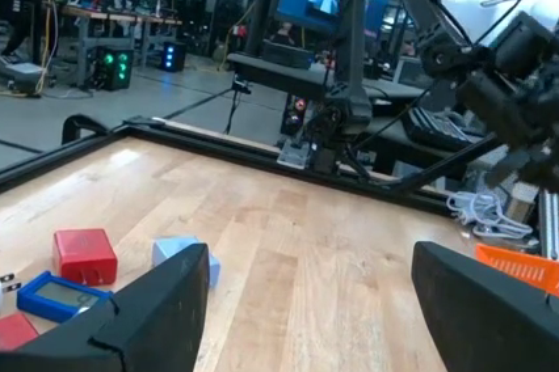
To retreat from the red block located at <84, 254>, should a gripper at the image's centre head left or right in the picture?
right
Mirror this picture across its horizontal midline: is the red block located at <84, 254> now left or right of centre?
left
